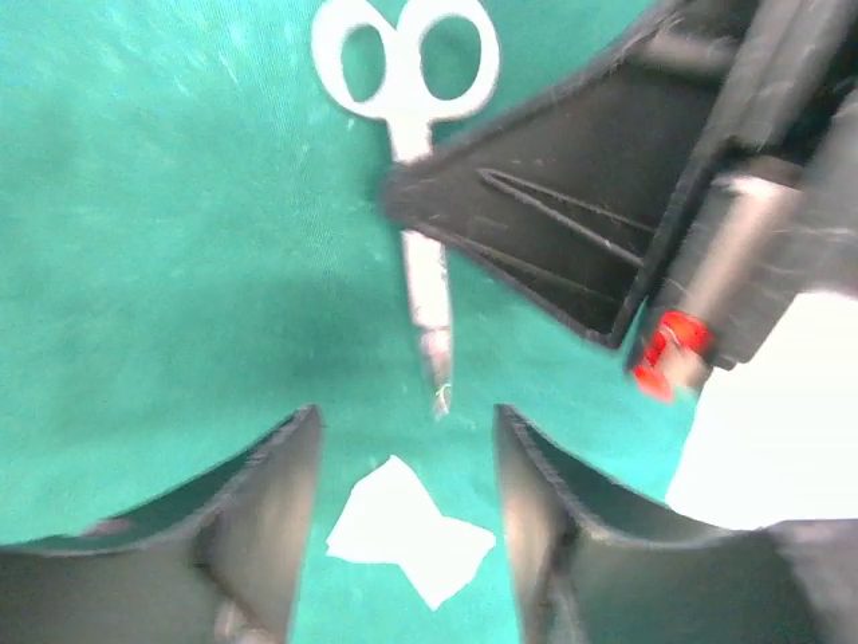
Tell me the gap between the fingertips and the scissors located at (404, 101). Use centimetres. 9 cm
